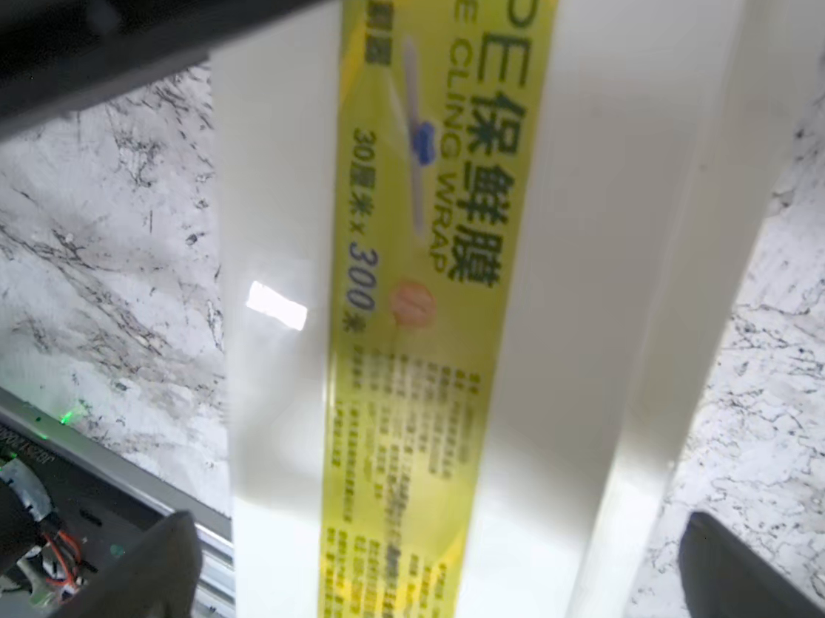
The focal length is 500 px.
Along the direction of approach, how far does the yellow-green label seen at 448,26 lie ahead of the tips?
0.009 meters.
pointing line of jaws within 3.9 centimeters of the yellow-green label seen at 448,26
No.
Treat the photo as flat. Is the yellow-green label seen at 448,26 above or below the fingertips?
Above.
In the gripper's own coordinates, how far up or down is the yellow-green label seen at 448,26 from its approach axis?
0.085 meters up.
